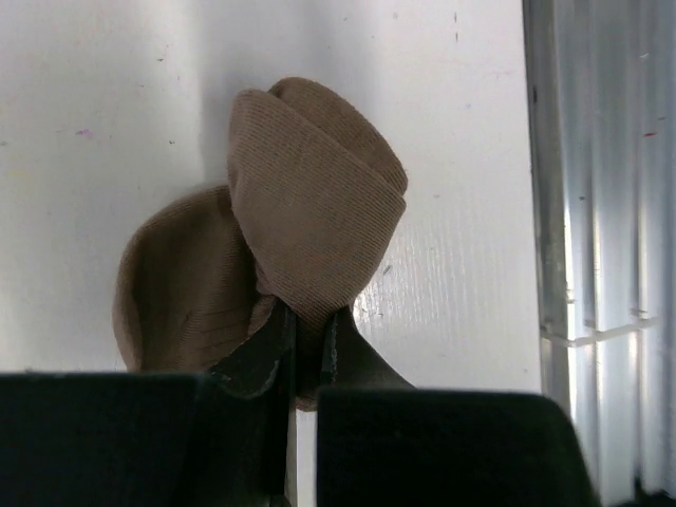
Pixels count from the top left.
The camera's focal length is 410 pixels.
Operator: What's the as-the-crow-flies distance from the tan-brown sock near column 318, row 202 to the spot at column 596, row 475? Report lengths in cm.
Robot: Around 23.1 cm
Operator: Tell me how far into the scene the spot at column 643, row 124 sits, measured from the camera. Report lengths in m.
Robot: Around 0.203 m
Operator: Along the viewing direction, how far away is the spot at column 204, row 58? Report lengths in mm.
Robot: Around 151 mm
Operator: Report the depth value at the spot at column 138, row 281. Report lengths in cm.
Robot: Around 13.5 cm
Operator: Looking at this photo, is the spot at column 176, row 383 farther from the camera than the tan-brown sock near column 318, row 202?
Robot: No
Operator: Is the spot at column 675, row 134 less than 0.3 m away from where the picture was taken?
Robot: Yes
